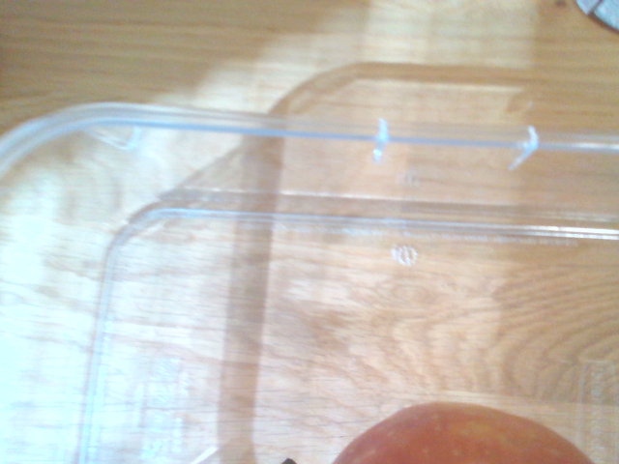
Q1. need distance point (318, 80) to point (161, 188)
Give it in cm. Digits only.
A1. 9.8

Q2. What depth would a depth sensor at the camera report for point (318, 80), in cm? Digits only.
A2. 29.9

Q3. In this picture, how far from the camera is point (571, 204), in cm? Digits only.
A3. 30.0

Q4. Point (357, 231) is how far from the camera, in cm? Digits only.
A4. 29.5

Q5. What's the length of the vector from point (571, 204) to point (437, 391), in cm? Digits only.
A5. 11.6

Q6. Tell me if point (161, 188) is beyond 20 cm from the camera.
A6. yes

